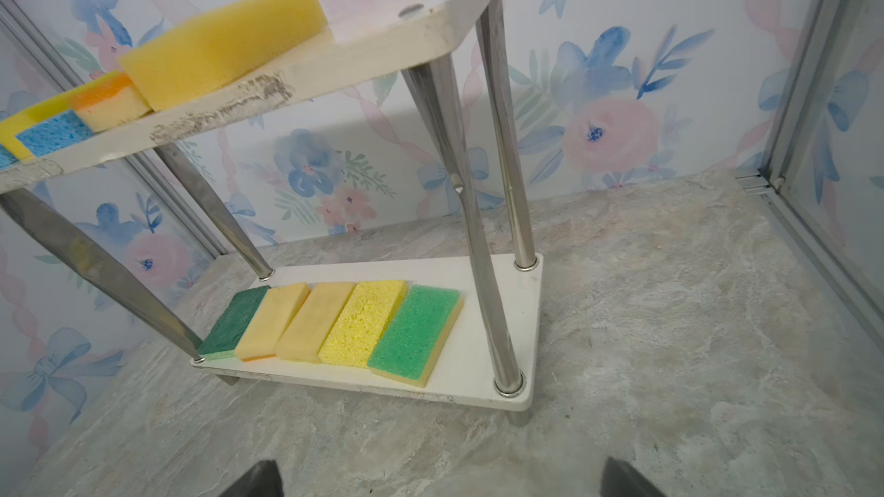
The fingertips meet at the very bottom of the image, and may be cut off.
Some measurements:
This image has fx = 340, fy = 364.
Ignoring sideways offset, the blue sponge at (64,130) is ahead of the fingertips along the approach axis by 0.185 m.
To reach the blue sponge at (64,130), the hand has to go left.
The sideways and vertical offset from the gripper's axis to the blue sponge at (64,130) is 0.245 m left and 0.072 m up.
